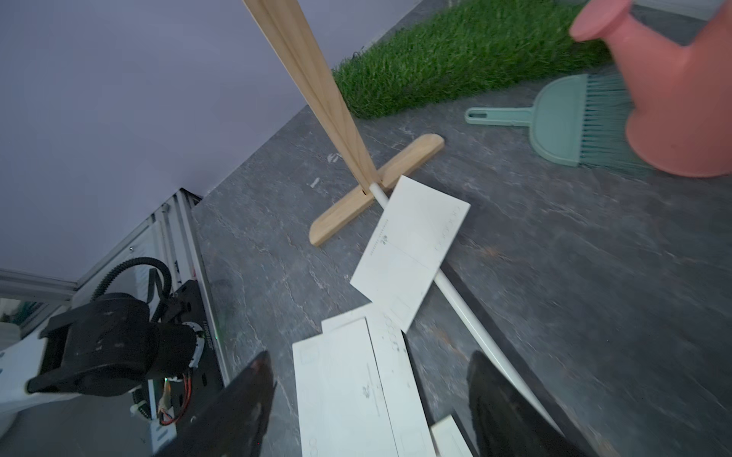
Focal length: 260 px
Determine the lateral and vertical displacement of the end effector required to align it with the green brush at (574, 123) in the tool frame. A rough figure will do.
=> right: 9in, up: 2in
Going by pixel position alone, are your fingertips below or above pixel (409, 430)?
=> above
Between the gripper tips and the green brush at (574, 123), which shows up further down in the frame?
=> the gripper tips
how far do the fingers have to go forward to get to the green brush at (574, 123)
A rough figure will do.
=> 10in
